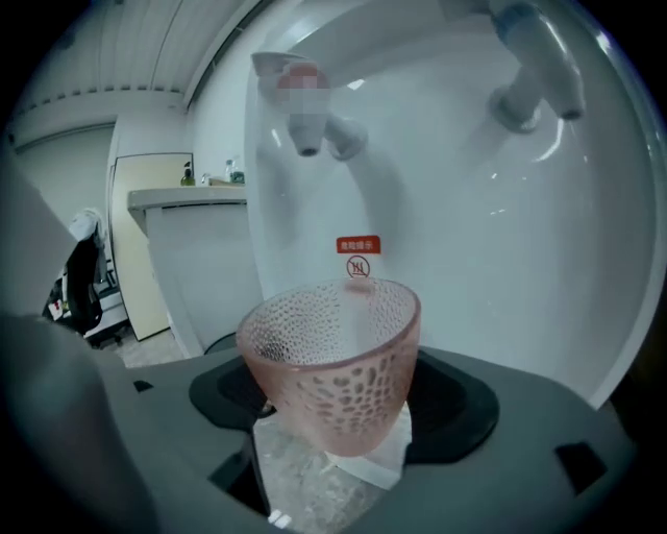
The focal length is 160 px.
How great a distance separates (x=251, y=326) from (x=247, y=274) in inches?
23.49

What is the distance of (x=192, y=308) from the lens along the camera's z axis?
40.9cm

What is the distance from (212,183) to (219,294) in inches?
15.51

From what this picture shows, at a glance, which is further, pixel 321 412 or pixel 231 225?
pixel 231 225

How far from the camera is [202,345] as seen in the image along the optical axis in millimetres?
437

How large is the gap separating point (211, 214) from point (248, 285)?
307 millimetres

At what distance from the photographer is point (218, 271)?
0.489 metres

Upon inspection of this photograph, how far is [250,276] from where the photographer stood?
1.983 feet

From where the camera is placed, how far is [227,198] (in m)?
0.456

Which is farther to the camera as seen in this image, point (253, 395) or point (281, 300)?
point (281, 300)

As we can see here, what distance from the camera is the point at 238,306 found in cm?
56.2

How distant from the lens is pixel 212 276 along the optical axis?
469mm

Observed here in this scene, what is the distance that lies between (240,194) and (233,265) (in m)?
0.263

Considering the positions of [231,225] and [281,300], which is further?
[231,225]

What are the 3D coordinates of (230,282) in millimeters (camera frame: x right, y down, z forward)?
(-392, 60, 532)

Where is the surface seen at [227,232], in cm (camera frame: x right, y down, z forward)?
(-38.9, -12.4, 50.4)

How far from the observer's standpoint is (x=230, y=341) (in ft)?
1.651
